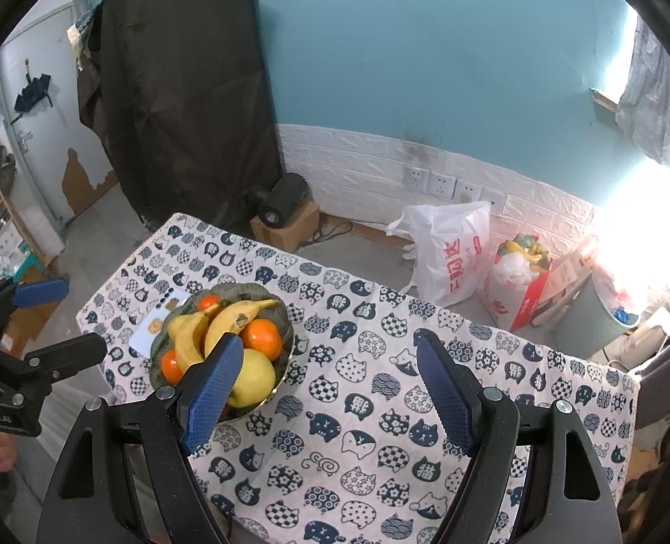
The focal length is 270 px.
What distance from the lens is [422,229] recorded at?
2.464ft

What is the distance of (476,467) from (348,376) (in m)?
0.31

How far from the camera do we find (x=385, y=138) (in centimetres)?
77.0

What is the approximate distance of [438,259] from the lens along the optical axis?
73.6 centimetres

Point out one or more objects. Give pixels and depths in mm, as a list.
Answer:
- bowl [288,334]: 365 mm

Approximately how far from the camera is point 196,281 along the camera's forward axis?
51.0 cm

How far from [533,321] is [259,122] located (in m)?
1.16

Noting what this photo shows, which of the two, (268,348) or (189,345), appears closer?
(189,345)

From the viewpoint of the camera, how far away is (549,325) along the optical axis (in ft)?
2.38

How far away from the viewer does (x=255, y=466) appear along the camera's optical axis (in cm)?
26.6

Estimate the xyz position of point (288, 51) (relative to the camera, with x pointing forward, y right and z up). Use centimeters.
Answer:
(67.6, -14.9, 72.6)

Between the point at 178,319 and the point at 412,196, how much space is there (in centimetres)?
77.5

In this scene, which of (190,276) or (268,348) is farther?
(190,276)

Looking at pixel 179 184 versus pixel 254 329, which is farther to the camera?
pixel 179 184

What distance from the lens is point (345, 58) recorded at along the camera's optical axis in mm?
629

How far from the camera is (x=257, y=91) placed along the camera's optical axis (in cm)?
76.7

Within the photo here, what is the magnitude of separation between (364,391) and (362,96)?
2.560 feet

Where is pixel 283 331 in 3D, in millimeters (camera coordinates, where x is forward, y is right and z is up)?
(382, -73, -85)
